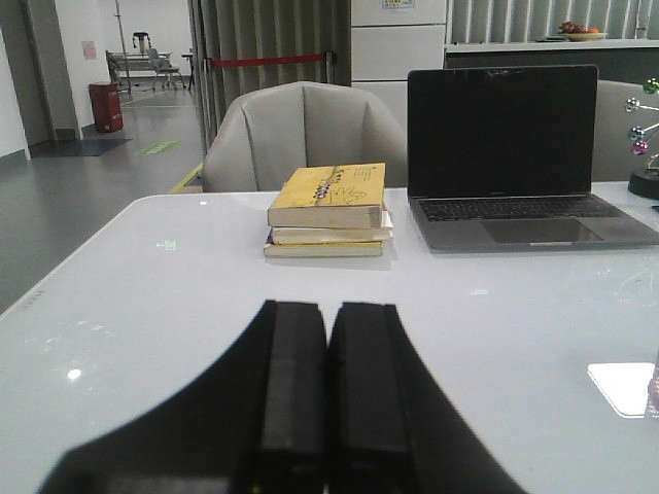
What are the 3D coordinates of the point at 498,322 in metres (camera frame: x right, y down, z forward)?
(0.164, 0.096, 0.492)

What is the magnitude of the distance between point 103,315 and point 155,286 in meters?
0.070

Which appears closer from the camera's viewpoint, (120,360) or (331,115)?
(120,360)

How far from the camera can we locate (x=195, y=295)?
56.1 cm

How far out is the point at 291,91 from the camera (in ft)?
3.894

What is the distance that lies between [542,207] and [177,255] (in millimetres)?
539

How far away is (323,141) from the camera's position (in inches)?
46.82

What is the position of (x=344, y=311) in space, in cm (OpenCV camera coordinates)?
(0.3, 1.9, 10.8)

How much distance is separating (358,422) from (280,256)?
0.578 metres

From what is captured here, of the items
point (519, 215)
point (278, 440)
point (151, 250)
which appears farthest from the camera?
point (519, 215)

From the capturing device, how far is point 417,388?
84mm

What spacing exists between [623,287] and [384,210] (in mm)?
295

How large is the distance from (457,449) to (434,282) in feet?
1.690

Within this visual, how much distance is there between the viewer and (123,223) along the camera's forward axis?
2.590 feet

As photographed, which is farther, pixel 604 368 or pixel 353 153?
pixel 353 153

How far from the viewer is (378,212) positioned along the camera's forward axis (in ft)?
2.040

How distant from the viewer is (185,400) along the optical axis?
2.95 inches

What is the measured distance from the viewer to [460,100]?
0.801 m

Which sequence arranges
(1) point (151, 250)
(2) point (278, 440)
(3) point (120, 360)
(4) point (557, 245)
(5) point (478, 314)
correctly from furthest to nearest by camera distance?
(1) point (151, 250) > (4) point (557, 245) > (5) point (478, 314) > (3) point (120, 360) > (2) point (278, 440)

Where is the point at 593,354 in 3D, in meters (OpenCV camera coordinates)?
(0.228, 0.113, 0.441)

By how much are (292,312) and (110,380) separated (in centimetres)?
37.7

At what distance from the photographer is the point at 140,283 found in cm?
59.5

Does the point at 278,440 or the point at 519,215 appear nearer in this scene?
the point at 278,440
